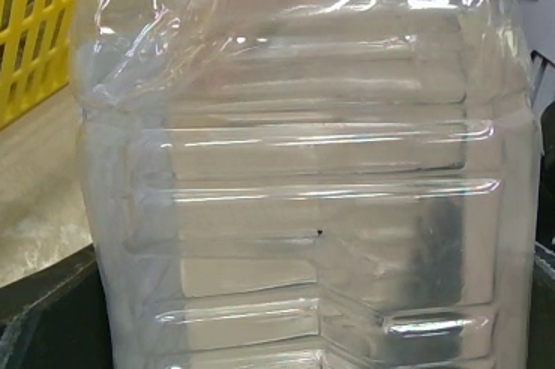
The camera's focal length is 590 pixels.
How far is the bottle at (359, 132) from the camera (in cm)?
9.6
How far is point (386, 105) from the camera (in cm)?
9.1
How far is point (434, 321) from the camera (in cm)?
9.5
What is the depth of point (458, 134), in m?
0.091
